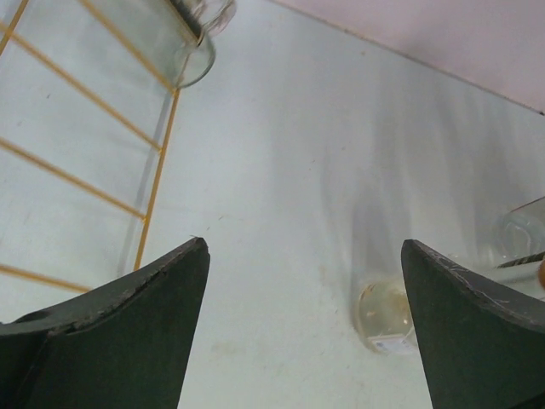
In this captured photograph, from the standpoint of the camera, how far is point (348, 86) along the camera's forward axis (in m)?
0.585

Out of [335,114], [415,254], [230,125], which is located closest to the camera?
[415,254]

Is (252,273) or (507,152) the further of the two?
(507,152)

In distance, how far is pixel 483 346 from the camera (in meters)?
0.077

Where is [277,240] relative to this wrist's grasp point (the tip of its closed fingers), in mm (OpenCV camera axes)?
(-5, 25, 293)

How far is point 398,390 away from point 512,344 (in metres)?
0.411

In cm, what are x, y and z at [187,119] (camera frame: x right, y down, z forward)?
(-10.5, -10.6, 47.1)

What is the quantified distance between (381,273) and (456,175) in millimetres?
245

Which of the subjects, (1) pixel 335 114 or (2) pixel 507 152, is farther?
(2) pixel 507 152

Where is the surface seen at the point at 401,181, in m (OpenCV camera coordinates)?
(0.197, -0.036, 0.541)

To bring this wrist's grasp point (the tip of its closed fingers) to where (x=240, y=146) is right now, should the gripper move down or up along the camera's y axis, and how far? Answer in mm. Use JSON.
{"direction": "up", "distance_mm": 92}

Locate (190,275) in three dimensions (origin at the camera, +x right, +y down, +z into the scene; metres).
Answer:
(-0.028, 0.025, 0.131)

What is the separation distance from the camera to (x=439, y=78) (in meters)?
0.675

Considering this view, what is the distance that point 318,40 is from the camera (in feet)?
1.990

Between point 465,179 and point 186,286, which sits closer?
point 186,286

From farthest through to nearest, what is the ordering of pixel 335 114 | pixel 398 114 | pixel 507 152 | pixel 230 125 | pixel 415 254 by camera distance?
1. pixel 507 152
2. pixel 398 114
3. pixel 335 114
4. pixel 230 125
5. pixel 415 254

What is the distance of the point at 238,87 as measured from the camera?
516 mm

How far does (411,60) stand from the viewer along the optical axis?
0.665 meters

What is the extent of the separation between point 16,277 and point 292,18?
1.726ft

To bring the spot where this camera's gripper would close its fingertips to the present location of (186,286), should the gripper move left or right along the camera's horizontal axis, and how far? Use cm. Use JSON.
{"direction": "left", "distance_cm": 4.1}

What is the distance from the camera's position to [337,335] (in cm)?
41.9

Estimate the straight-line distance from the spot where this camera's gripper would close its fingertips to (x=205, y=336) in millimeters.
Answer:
268

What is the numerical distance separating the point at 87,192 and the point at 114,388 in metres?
0.359

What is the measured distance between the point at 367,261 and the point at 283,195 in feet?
0.454

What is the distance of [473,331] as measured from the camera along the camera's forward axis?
0.268 feet

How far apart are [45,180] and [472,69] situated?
735 mm

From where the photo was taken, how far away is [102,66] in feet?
1.521
